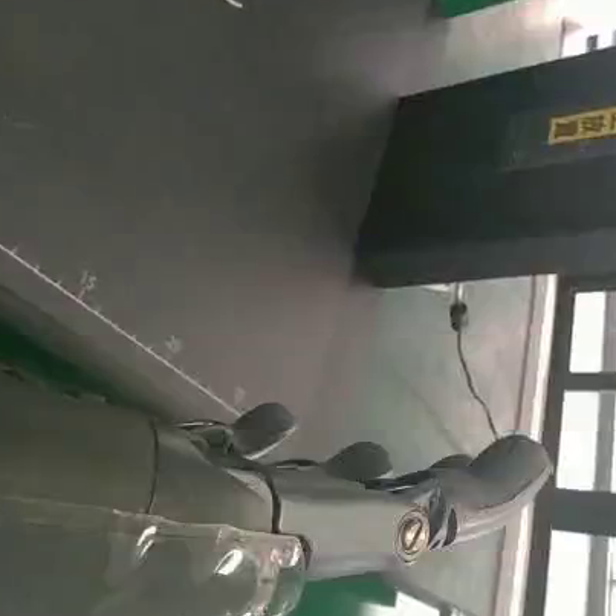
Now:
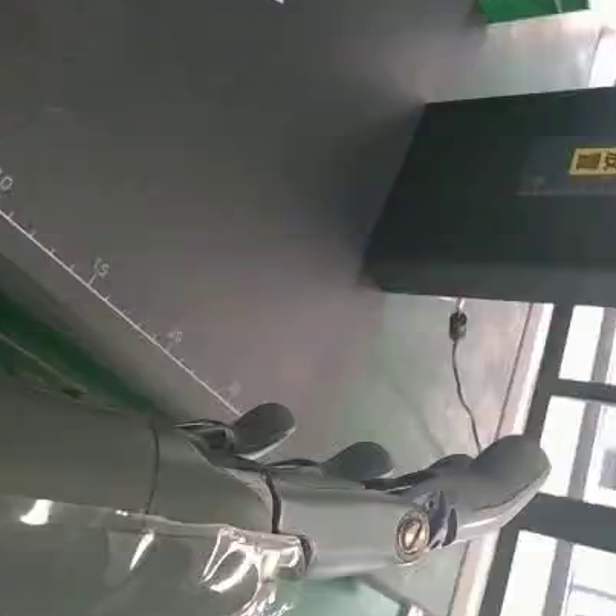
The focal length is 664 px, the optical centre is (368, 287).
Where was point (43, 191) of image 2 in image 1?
[20, 207]
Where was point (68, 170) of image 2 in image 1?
[43, 184]
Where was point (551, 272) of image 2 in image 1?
[546, 240]
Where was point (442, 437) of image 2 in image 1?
[458, 434]
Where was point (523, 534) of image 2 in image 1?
[555, 534]
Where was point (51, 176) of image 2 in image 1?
[26, 192]
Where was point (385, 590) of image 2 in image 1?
[424, 596]
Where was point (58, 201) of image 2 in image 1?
[37, 216]
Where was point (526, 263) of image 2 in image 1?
[518, 236]
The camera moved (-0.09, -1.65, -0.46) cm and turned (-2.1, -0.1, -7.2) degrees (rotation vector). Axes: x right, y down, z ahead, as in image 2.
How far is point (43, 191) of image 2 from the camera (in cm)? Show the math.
In image 1: (20, 207)
Lens distortion: small
Corrected for the turn = (20, 207) rotated by (2.1, 0.1, 7.2) degrees = (34, 139)
Shift in y = 139 - 191 = -52 px
Pixels from centre = 139 - 287 = -148 px
Depth = (focal length × move down - pixels from centre × move ahead) / shift = (664 × (-1.65) - (-148) × (-0.46)) / (-52) = (-1095.6 - 68.08) / (-52) = -1163.68 / (-52) = 22.4 cm
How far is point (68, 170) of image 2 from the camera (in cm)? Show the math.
In image 1: (43, 184)
Lens distortion: small
Corrected for the turn = (43, 184) rotated by (2.1, 0.1, 7.2) degrees = (59, 119)
Shift in y = 119 - 170 = -51 px
Pixels from centre = 119 - 287 = -168 px
Depth = (focal length × move down - pixels from centre × move ahead) / shift = (664 × (-1.65) - (-168) × (-0.46)) / (-51) = (-1095.6 - 77.28) / (-51) = -1172.88 / (-51) = 23.0 cm
